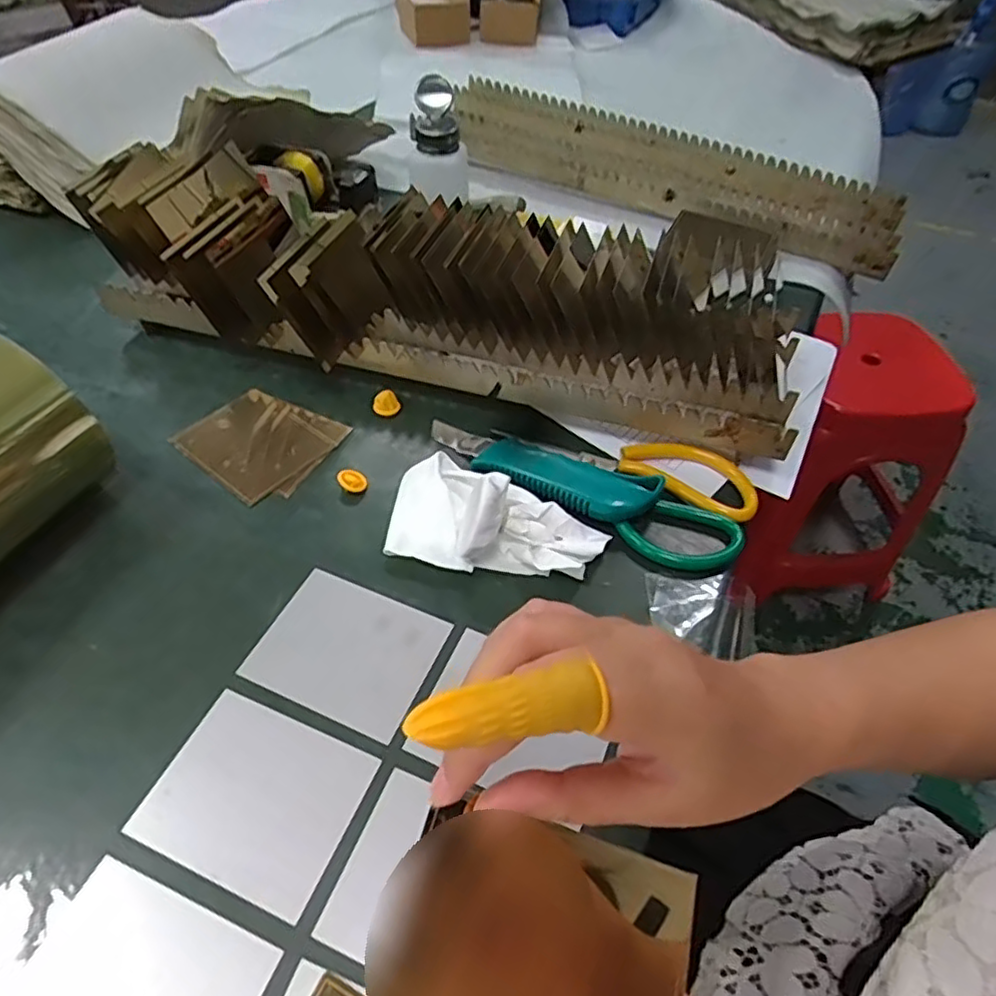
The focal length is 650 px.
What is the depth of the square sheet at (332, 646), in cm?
38.4
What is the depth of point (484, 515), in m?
0.398
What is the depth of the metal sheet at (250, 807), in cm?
33.0
